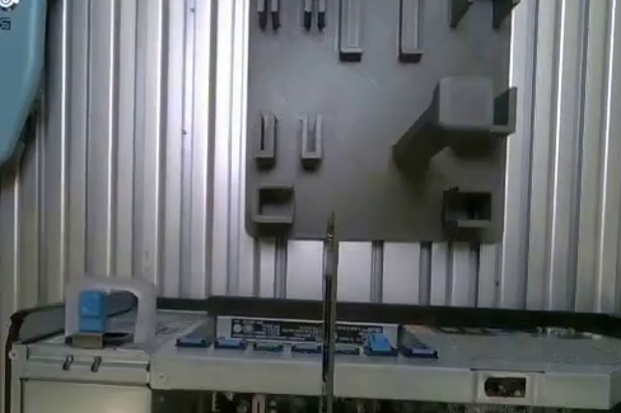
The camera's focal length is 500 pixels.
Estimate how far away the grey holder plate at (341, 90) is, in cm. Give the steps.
Real span ≈ 20.1 cm
Opposite edges: (249, 99), (514, 105)
Span in pixels = sqrt((514 - 249)^2 + (105 - 99)^2) = 265 px
Depth = focal length * real span / span in pixels = 500 * 20.1 / 265 = 37.9 cm
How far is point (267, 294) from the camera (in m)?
0.41
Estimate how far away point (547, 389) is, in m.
0.24
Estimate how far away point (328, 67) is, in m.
0.40
